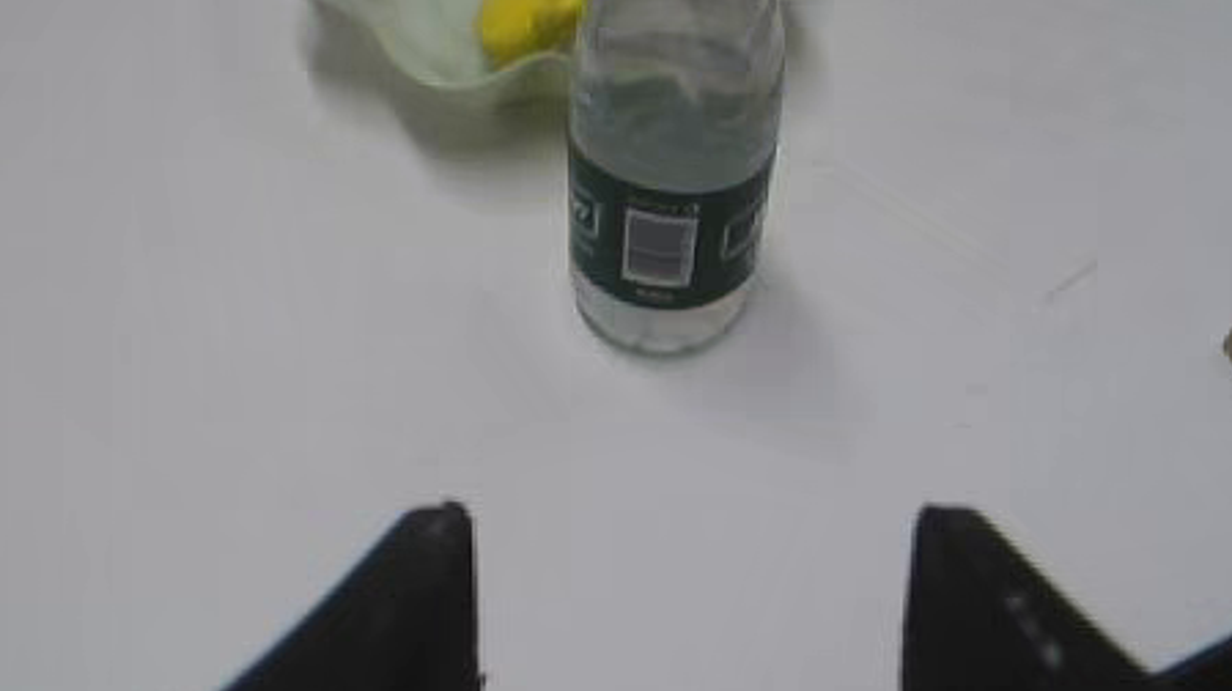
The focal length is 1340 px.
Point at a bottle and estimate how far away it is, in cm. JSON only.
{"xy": [673, 100], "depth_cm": 34.6}
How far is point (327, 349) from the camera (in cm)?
42.0
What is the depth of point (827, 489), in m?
0.396
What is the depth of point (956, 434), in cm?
41.1
